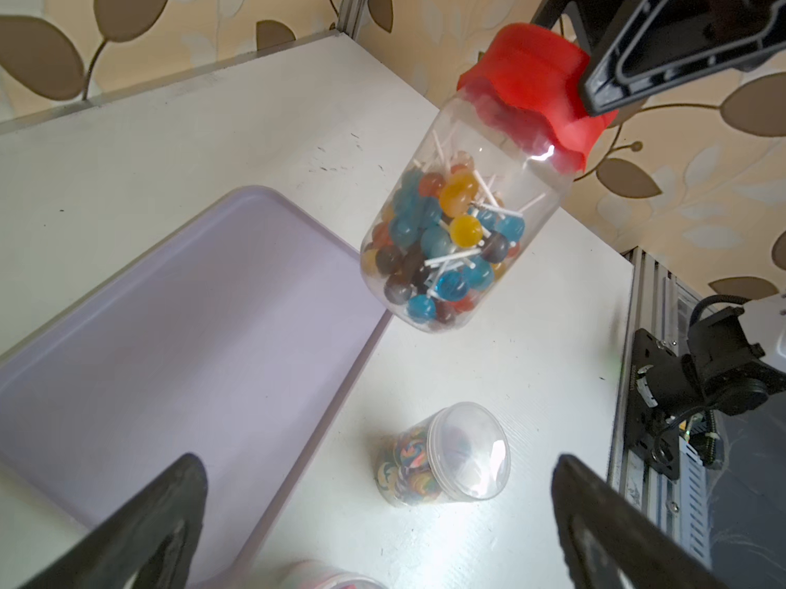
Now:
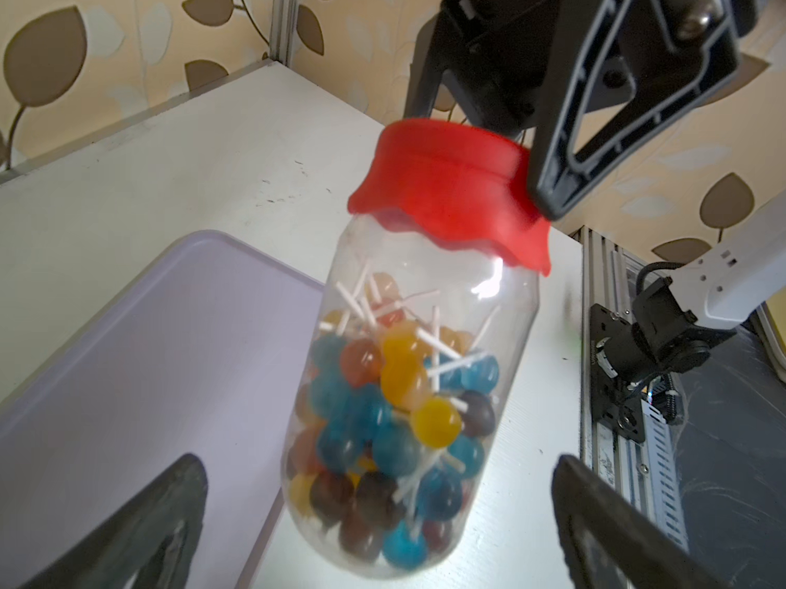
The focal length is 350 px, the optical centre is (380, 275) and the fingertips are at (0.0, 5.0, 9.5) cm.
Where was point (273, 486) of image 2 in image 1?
[305, 432]
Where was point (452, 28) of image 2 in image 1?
out of view
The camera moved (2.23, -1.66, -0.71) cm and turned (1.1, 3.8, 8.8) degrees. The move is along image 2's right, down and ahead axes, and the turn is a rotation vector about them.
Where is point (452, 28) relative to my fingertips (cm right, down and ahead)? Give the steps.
Match in image 1: out of view, so can't triangulate
Depth: about 16.9 cm
Right of the camera: about 3.5 cm
Down from the camera: about -11.2 cm
Offset = (right, down, depth) - fingertips = (3.5, -11.2, 16.9) - (0.0, 5.0, 9.5) = (3.5, -16.2, 7.4) cm
Would the fingertips close on that exact spot? no
